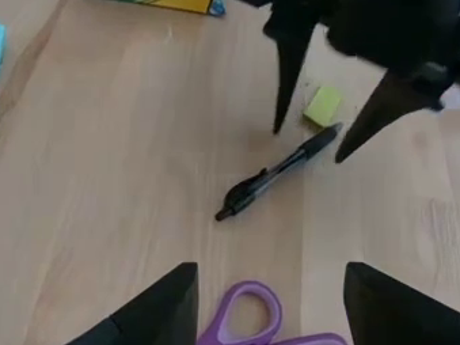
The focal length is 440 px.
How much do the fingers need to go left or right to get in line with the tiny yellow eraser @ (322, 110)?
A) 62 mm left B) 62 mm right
B

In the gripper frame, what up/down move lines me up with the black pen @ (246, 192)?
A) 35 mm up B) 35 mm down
B

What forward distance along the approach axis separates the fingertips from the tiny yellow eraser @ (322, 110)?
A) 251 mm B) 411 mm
A

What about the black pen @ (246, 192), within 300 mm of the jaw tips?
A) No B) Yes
B

